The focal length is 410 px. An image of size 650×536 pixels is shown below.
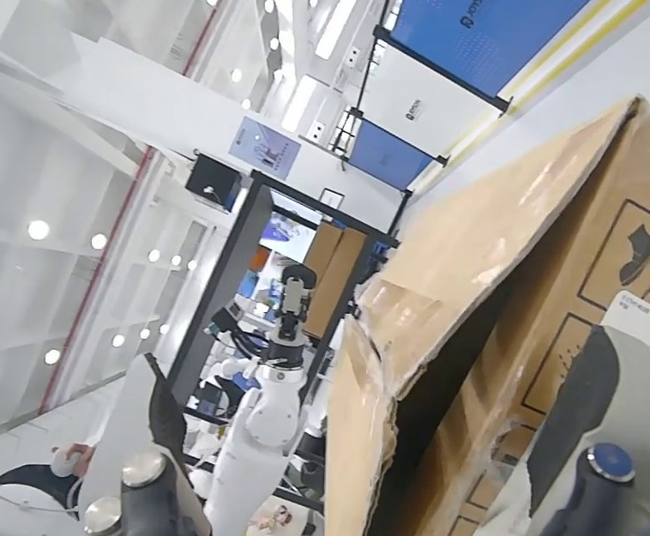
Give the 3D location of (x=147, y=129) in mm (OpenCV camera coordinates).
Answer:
(-1674, -1268, 4297)

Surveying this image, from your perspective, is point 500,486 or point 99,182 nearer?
point 500,486

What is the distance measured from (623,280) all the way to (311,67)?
22.086ft

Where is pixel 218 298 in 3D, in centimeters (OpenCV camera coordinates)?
(-26.9, 8.6, 110.0)

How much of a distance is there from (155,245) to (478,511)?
6429 mm

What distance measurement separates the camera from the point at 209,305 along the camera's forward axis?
1.066m

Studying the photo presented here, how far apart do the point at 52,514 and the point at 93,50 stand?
4.687 meters

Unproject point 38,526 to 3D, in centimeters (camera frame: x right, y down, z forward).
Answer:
(-36.2, 32.5, 53.5)

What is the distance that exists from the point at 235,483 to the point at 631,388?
0.635 m

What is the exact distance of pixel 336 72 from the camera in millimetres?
6178

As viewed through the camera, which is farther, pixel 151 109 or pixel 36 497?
pixel 151 109

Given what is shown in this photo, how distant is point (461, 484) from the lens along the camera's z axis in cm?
13.3

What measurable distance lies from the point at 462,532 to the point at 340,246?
3.167 ft

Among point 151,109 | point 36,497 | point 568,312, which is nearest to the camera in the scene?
point 568,312

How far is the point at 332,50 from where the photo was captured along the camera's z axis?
20.137 ft

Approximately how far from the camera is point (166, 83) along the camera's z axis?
422.2 cm

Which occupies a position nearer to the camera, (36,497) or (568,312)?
(568,312)

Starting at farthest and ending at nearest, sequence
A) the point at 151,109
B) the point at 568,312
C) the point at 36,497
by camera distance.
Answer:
1. the point at 151,109
2. the point at 36,497
3. the point at 568,312

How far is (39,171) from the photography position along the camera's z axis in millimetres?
4800

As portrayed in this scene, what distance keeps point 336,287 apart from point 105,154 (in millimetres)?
5121

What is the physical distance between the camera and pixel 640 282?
0.401ft

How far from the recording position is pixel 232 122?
13.784 ft

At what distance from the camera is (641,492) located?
0.219 feet
